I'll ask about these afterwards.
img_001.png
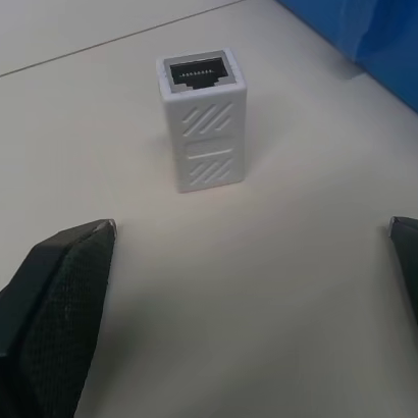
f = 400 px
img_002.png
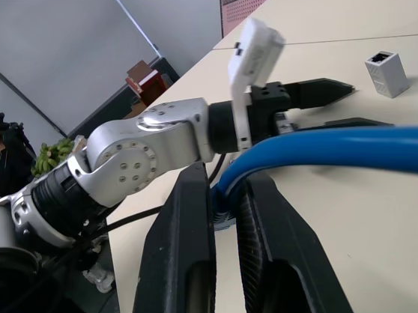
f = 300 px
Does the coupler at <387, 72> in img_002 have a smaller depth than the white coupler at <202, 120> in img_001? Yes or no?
no

